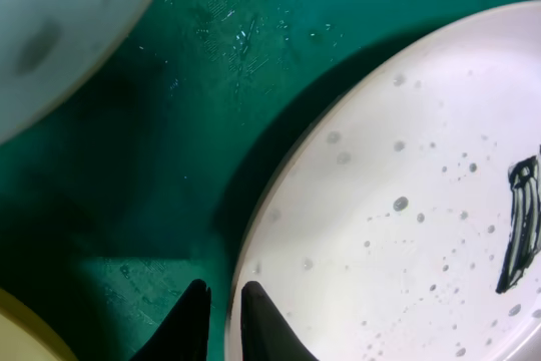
1. Along the tool's pointing axis, how far past the tip is the white plate at (450, 99)?
[A] 37 millimeters
[B] 282 millimeters
[C] 72 millimeters
[D] 143 millimeters
A
2. For alignment with the white plate at (450, 99), is a rightward move of the end effector required?
[A] Yes
[B] No
A
3. Tell me whether the white plate at (450, 99) is above or below the gripper axis in the wrist view, and how far.
[A] up 50 millimeters
[B] down 50 millimeters
A
